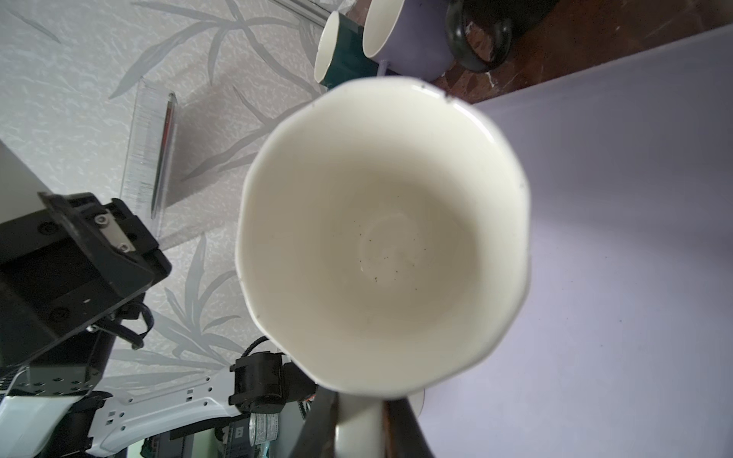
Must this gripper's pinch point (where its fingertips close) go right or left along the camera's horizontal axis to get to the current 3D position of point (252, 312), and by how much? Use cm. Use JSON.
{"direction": "left", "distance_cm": 3.1}

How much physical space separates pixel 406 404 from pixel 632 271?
0.548 feet

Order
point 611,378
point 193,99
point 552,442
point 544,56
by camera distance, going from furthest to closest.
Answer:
1. point 193,99
2. point 544,56
3. point 552,442
4. point 611,378

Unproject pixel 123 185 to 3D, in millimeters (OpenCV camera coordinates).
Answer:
(-511, -92, 561)

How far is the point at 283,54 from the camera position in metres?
0.68

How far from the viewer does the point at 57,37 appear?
49.8 centimetres

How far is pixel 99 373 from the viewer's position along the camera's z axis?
243mm

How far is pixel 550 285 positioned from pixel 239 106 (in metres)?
0.73

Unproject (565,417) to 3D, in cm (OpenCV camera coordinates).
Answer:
(13.6, 11.3, 16.8)

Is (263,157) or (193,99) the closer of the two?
(263,157)

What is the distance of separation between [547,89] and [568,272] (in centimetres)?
12.8

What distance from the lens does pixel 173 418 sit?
1.261 ft

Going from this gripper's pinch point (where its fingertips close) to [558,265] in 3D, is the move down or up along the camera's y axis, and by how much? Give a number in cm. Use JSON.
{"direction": "up", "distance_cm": 2.8}

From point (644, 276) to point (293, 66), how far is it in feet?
2.57

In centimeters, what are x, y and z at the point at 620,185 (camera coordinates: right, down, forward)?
(16.2, -2.6, 15.8)

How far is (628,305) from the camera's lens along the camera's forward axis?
149 millimetres

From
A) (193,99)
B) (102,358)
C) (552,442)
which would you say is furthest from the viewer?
(193,99)

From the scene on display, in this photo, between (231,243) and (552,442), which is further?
(231,243)

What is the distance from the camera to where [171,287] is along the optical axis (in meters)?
0.65

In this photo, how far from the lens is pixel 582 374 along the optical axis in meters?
0.16

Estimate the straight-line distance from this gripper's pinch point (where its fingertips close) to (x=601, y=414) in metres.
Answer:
0.16

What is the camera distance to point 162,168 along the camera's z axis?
56.2cm

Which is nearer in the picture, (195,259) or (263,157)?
(263,157)

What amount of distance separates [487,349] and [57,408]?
1.421ft

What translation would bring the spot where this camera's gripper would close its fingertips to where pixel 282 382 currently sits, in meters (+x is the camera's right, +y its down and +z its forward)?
(-0.131, 0.194, 0.350)

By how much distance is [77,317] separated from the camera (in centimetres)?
15.2

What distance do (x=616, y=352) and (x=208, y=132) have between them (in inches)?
30.33
